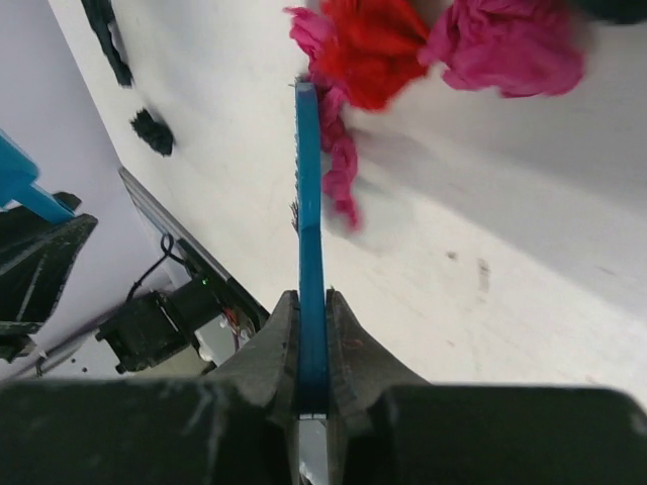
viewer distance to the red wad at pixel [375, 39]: 6 inches
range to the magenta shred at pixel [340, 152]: 8 inches
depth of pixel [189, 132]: 15 inches
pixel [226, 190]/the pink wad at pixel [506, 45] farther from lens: Pixel [226, 190]
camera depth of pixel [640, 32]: 4 inches
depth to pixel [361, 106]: 7 inches
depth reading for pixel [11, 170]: 9 inches
